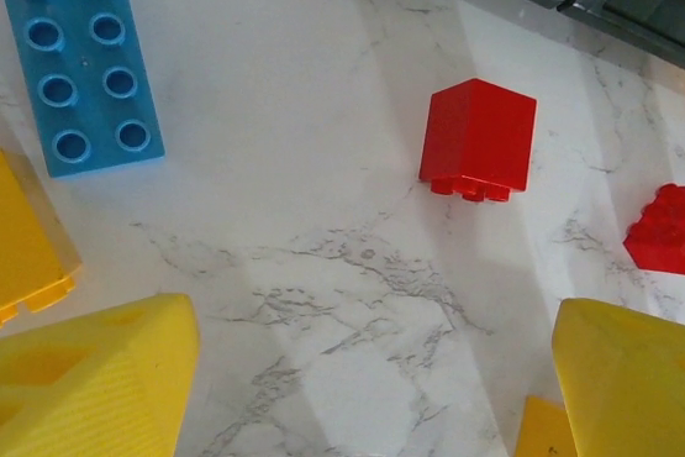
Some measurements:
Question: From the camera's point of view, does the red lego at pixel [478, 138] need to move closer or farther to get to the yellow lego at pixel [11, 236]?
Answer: Closer

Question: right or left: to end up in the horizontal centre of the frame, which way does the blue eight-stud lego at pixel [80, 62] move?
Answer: Right

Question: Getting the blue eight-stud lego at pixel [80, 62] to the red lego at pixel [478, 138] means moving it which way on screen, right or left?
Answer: Right

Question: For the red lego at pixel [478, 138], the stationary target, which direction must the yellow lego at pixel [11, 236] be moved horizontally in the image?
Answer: Right

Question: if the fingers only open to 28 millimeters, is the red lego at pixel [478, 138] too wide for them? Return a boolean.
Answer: True

